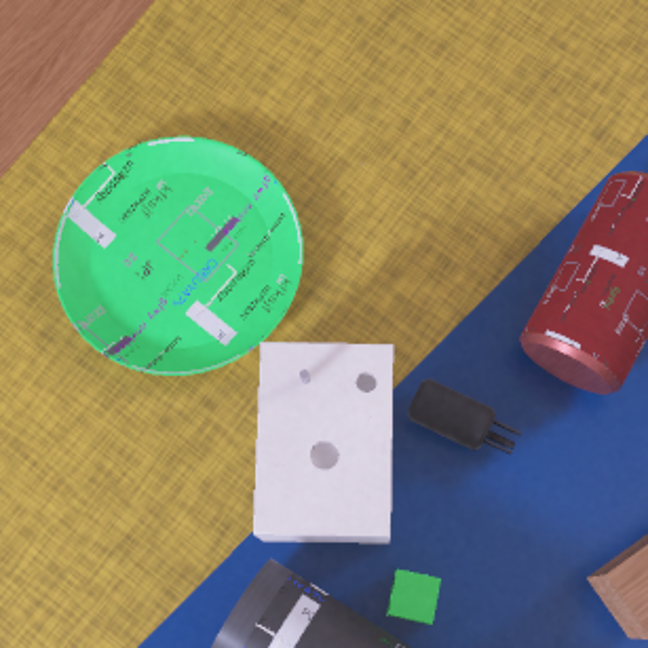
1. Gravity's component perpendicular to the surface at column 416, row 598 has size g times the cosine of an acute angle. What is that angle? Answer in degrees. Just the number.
0
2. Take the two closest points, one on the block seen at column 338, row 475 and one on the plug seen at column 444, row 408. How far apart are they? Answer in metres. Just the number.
0.010
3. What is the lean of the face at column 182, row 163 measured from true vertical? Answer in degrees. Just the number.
64
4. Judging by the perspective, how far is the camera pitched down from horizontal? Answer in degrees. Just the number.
76
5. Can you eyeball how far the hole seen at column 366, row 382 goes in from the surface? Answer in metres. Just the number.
0.008
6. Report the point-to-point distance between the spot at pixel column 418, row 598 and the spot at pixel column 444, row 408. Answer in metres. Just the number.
0.109
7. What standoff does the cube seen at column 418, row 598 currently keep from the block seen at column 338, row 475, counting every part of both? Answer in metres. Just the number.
0.016
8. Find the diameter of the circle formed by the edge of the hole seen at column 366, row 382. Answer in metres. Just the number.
0.012
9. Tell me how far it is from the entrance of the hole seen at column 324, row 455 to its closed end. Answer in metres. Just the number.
0.007
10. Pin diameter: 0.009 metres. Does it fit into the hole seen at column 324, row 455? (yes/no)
Yes
